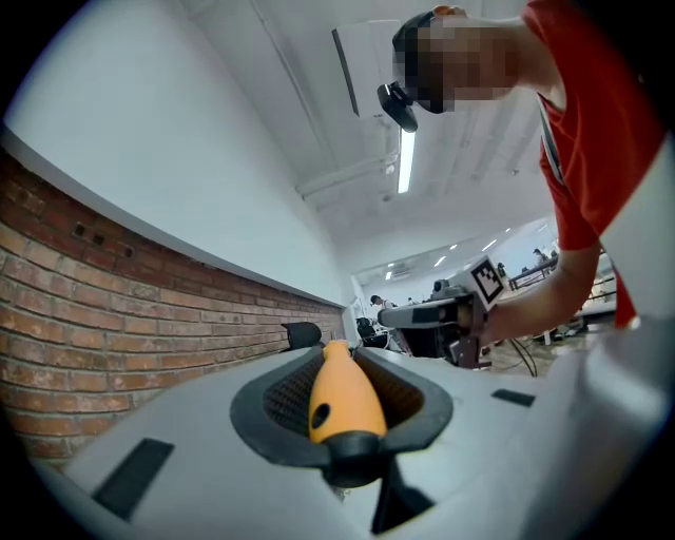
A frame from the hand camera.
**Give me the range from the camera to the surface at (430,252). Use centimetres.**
Close to 320cm.

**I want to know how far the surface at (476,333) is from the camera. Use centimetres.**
Approximately 16cm.

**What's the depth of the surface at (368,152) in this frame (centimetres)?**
207cm.

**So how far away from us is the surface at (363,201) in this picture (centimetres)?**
Roughly 293cm.

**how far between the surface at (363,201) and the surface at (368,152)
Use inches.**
~38in

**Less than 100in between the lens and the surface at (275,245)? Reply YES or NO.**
YES.

